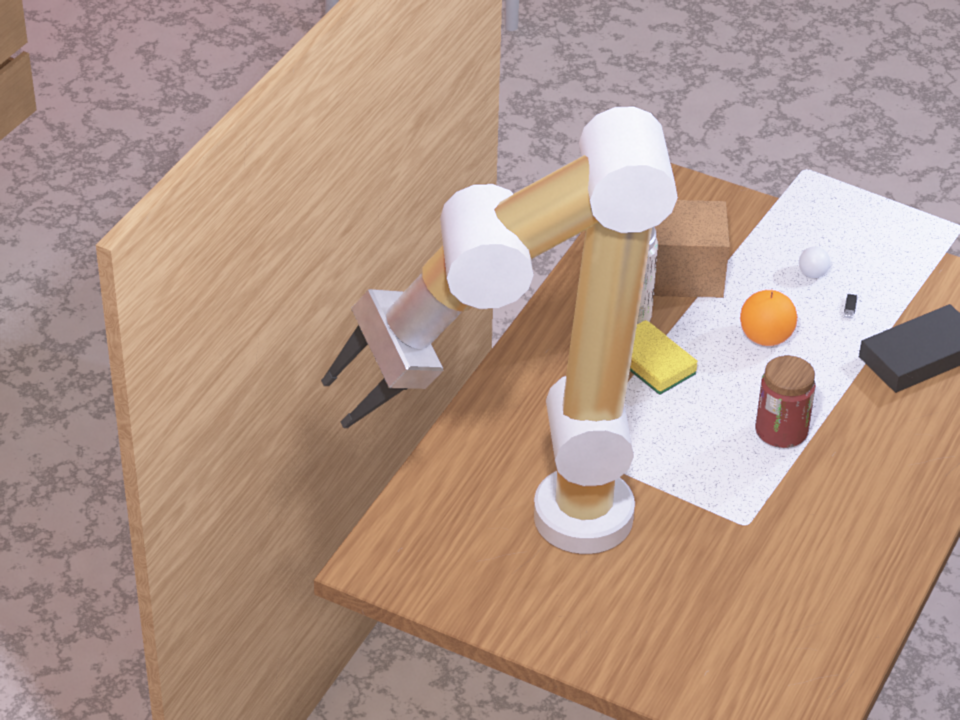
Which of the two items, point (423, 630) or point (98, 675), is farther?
point (98, 675)

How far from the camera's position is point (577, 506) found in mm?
2841

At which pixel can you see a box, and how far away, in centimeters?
(915,349), 309.2 centimeters

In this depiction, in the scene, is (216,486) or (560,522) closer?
(560,522)

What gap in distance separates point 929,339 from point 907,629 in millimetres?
476

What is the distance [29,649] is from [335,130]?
1151 mm

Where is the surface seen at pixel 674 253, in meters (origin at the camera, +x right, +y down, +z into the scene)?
(0.256, -0.140, 3.154)

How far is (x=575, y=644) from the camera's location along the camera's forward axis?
2759mm

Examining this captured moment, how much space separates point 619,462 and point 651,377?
1.020 feet

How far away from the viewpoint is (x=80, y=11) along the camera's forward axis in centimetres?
500.9

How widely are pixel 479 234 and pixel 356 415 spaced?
302mm

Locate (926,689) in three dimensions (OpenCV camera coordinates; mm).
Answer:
(693, 512, 3715)

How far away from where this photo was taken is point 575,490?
2.824m

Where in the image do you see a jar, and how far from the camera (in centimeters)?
[785, 401], 293.7 centimeters

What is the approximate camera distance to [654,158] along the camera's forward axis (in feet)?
8.169

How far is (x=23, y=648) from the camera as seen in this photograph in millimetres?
3743

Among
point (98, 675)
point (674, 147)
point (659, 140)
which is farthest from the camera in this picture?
point (674, 147)

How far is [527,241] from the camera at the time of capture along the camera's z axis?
2.537 meters

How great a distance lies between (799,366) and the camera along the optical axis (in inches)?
116.30
